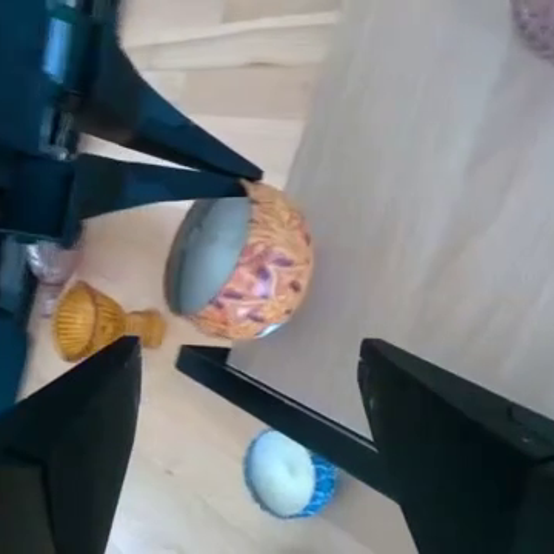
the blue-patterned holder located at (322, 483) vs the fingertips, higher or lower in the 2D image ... lower
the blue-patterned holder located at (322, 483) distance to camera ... 0.326 m
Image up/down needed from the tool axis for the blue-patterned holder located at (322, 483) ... down
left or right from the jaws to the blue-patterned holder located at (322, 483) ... right
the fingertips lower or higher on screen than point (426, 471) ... higher
